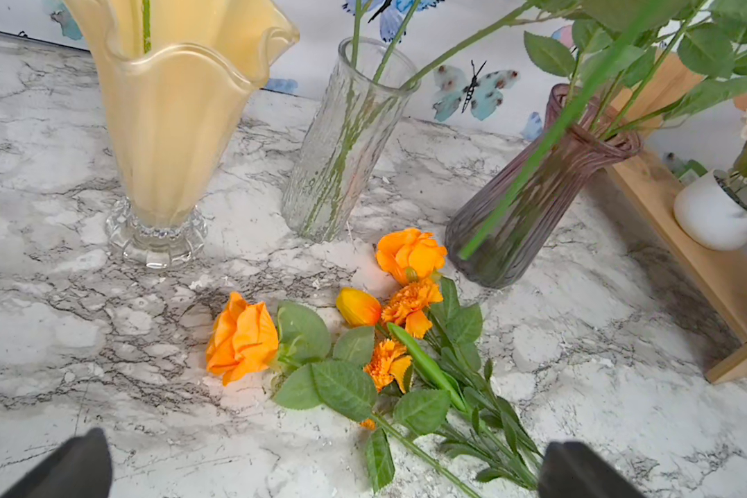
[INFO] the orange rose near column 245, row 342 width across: 51 millimeters.
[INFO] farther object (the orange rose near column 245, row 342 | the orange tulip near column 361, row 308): The orange tulip.
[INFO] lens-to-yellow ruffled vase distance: 280 millimeters.
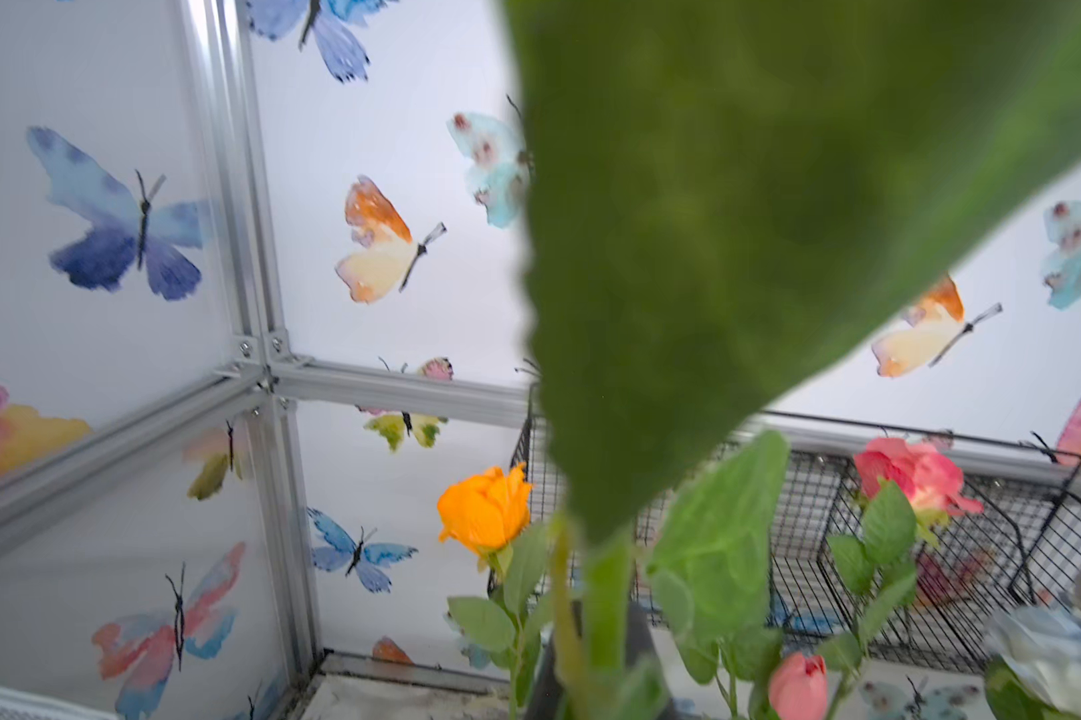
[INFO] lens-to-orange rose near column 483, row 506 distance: 309 millimeters.
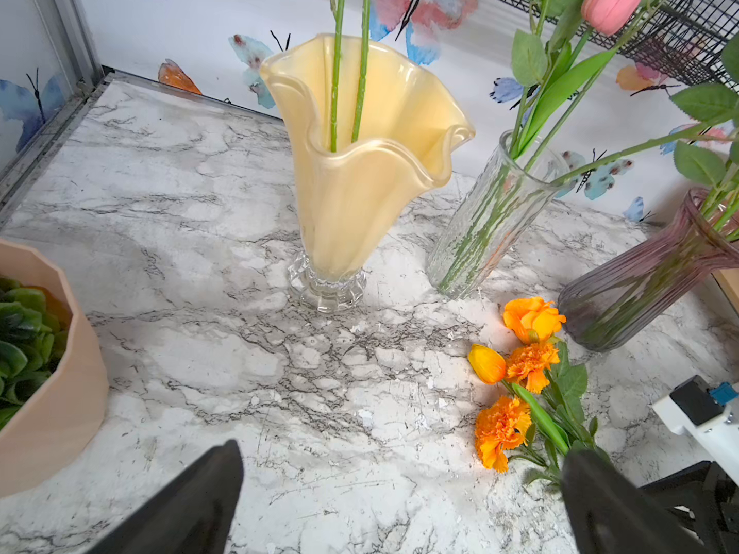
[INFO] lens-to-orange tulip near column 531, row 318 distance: 428 millimeters.
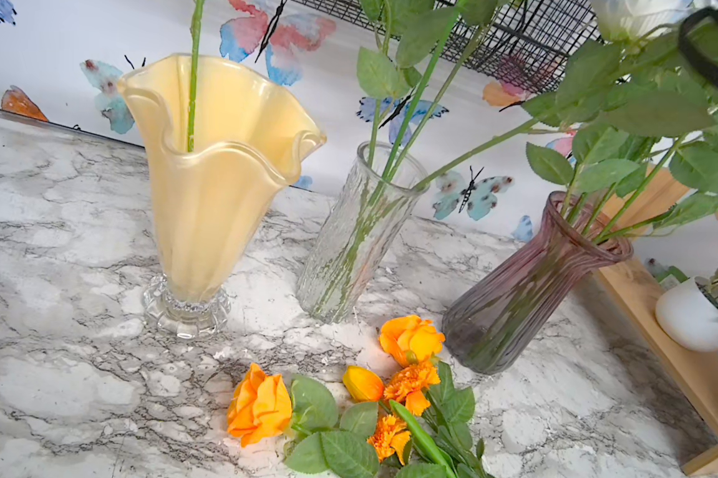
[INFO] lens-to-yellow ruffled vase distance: 285 millimeters.
